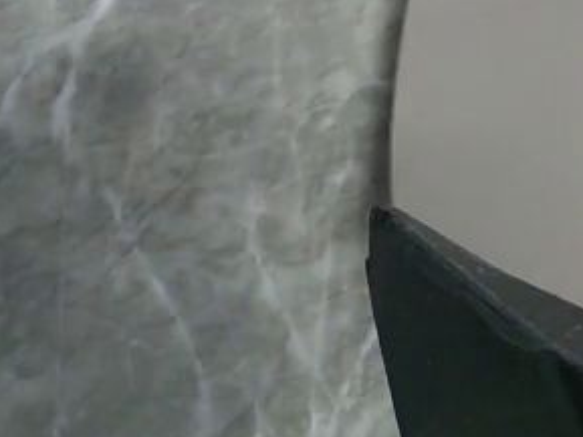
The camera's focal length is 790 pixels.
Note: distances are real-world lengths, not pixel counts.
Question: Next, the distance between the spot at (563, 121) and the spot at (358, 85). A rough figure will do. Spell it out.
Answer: eight centimetres

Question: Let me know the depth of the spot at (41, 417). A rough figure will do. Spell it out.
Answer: twenty-three centimetres

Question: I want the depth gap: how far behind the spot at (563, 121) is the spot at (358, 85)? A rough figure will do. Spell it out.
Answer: five centimetres

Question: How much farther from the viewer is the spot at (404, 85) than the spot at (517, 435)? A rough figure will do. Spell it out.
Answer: nineteen centimetres

